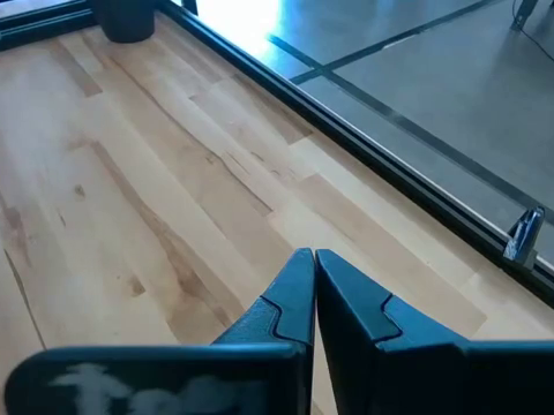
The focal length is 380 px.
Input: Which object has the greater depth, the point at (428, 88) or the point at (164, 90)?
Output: the point at (428, 88)
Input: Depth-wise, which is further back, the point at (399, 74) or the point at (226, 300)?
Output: the point at (399, 74)
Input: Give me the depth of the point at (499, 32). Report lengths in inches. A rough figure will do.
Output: 96 inches
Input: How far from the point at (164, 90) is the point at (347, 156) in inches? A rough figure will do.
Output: 11 inches
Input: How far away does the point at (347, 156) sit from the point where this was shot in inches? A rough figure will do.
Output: 18 inches
